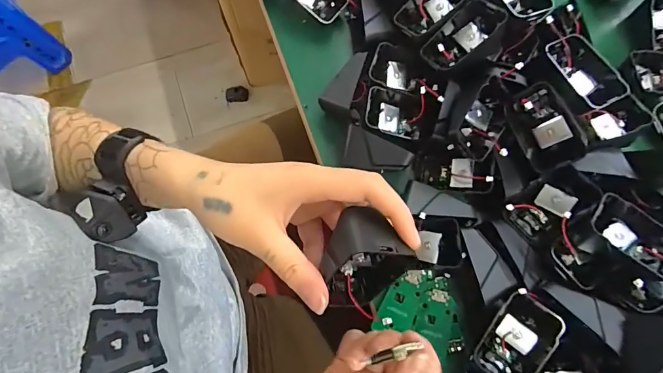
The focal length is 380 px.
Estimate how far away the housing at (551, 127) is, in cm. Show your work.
Edge pixels: (525, 88), (566, 163)
Actual span ≈ 7.1 cm
Span in the image = √((566 − 525)² + (163 − 88)²) = 85 px
Distance = focal length × actual span / span in the image = 380 × 7.1 / 85 = 31.7 cm
